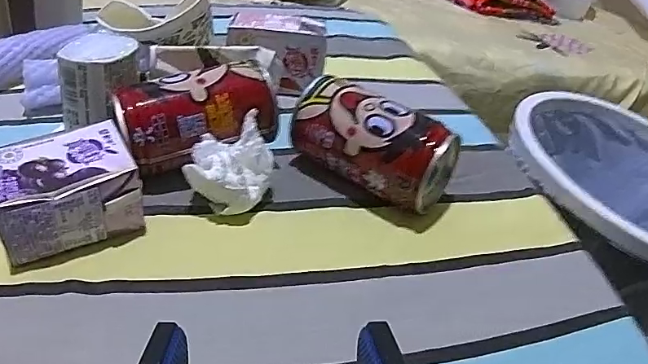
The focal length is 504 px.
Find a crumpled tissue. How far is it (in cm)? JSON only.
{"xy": [229, 164], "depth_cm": 24.4}
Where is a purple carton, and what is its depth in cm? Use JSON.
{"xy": [65, 193], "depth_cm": 20.9}
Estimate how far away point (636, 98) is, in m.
0.792
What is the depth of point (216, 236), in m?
0.245
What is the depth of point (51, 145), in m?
0.232
